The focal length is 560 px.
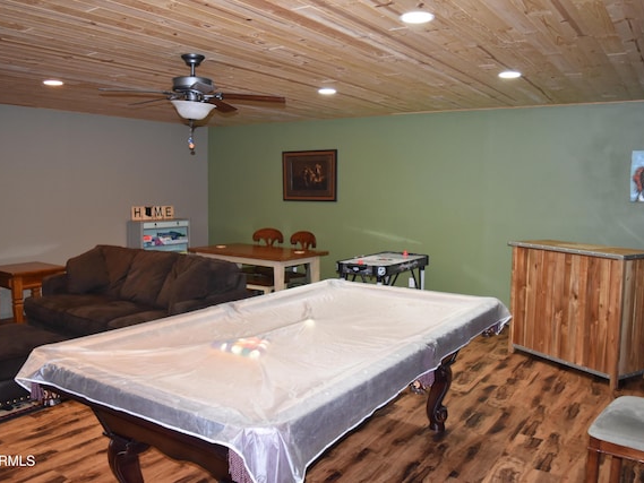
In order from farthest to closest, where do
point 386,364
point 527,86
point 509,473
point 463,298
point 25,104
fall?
point 25,104 > point 527,86 > point 463,298 > point 509,473 > point 386,364

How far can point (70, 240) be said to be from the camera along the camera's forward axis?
648cm

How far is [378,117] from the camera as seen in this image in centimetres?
652

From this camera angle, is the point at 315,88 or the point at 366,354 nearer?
the point at 366,354

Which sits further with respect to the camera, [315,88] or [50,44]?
[315,88]

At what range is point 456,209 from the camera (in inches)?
240

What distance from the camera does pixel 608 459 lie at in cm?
310

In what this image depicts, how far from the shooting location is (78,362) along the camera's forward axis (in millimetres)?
2144

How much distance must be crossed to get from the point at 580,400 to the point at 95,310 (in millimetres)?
3692

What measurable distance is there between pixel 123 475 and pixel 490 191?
4.67 meters

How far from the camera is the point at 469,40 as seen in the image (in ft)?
9.89

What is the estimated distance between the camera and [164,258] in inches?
195

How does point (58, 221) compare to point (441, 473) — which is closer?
point (441, 473)

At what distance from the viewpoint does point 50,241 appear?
6.27 m

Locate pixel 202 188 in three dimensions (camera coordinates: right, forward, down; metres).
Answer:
(-1.75, 8.08, -0.77)

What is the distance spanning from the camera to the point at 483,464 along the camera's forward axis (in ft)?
9.88

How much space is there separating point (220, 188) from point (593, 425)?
6493mm

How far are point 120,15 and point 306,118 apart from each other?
4275 mm

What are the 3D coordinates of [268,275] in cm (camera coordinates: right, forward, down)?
(-60, 627, 38)

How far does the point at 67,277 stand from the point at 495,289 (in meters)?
4.28

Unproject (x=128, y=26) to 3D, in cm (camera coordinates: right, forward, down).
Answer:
(-97, 279, -108)

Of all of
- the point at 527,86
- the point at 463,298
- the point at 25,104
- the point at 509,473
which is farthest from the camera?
the point at 25,104

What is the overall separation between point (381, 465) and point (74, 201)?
5.03 metres
